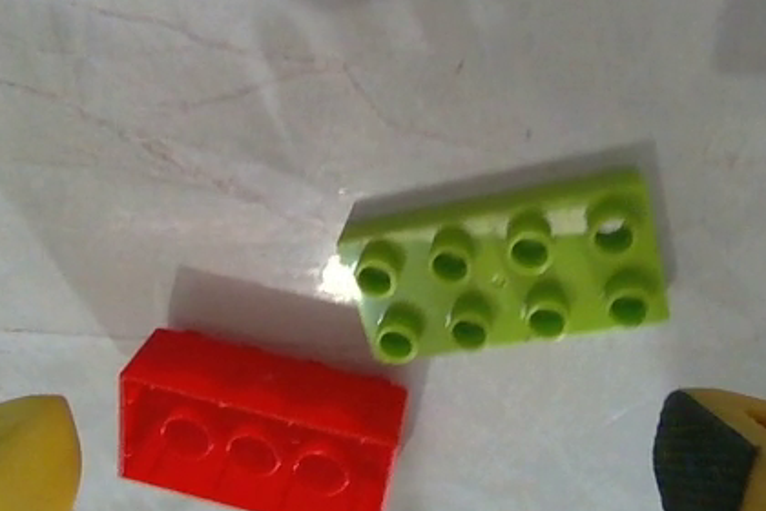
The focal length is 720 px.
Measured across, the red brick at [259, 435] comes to 4 cm.
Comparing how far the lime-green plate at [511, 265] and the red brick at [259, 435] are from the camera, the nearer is the lime-green plate.
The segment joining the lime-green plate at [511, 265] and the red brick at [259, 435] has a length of 7 cm.
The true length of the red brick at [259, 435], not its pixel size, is 6 cm.
